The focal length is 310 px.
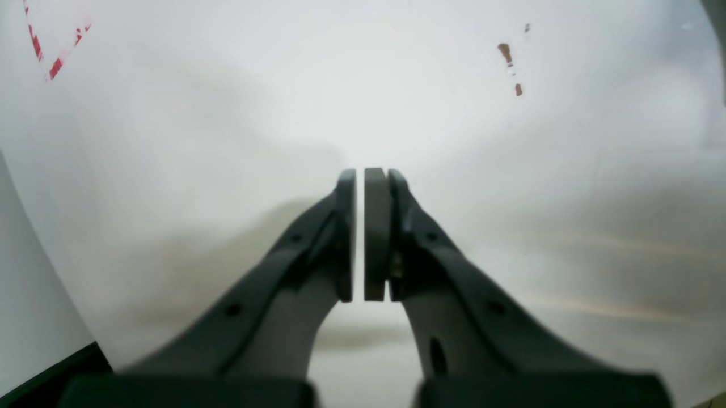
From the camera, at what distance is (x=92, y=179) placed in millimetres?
289

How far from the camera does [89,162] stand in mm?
284

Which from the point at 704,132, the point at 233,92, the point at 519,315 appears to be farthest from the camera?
the point at 233,92

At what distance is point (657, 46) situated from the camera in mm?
113

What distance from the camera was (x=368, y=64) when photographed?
15.8 centimetres

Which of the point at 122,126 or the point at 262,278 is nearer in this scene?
the point at 262,278

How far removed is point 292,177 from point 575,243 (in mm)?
156

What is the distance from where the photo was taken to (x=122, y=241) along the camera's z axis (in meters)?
0.292

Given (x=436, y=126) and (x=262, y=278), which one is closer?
(x=262, y=278)

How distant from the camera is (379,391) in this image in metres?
0.203

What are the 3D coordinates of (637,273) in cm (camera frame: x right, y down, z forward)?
(11.6, 2.9, 13.1)

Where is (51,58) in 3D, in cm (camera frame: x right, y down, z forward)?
(-28.7, -13.4, 27.1)

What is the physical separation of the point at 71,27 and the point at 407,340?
0.360 m

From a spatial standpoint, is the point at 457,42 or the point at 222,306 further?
the point at 457,42

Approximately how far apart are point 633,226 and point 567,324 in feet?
0.178

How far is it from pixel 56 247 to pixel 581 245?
1.692ft

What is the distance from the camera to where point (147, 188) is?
0.840ft

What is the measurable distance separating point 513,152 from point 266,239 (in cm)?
16.3

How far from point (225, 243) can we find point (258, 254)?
0.032m

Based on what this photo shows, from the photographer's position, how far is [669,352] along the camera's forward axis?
0.133m

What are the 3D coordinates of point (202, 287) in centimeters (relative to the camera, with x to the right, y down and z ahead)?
(-13.9, 6.7, 25.6)

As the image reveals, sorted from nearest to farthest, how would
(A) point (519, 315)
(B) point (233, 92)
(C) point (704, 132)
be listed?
1. (A) point (519, 315)
2. (C) point (704, 132)
3. (B) point (233, 92)

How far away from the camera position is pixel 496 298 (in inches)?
2.57
